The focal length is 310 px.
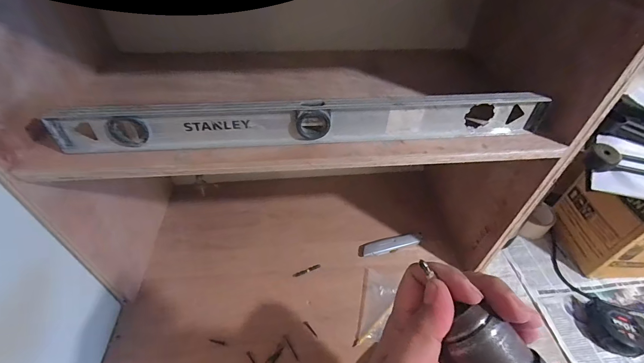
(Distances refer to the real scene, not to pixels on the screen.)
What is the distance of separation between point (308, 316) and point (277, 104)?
419mm

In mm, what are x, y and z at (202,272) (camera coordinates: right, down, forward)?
(-252, 191, 664)

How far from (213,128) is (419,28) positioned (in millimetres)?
464

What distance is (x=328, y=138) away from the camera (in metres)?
0.413

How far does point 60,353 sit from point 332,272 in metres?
0.456

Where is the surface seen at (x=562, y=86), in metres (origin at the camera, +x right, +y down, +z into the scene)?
(0.332, -0.131, 0.434)

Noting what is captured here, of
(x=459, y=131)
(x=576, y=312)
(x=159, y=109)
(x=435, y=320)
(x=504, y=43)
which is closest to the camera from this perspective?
(x=435, y=320)

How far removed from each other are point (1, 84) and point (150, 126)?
0.542 feet

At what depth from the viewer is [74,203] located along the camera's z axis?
1.487ft

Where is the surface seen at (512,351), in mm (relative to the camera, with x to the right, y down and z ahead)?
(108, 97, 179)

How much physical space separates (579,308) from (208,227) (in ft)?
2.655

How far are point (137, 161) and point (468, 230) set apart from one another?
62.8 cm

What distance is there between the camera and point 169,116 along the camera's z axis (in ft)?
1.234

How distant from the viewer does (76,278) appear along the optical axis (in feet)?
1.583

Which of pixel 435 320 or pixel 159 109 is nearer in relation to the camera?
pixel 435 320

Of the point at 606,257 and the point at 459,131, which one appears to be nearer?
the point at 459,131

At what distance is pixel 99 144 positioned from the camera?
38.7 centimetres

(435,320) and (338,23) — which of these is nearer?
(435,320)

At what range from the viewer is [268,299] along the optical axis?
2.061ft

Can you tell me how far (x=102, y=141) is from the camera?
1.267ft

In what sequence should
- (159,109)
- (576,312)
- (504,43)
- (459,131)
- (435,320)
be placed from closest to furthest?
1. (435,320)
2. (159,109)
3. (459,131)
4. (504,43)
5. (576,312)

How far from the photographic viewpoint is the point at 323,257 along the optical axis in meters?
0.696

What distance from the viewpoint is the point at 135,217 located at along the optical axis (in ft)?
2.078
